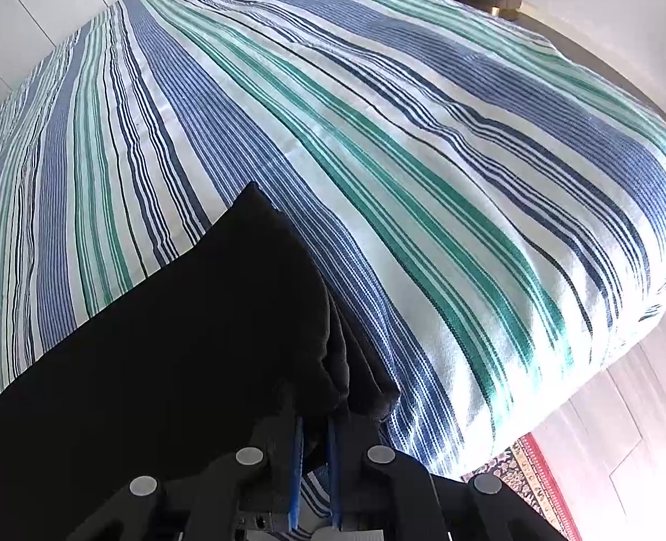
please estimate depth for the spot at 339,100 It's about 242 millimetres away.
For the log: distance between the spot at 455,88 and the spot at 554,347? Best guess: 200 millimetres.
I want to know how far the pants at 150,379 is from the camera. Roughly 154 millimetres from the viewpoint.
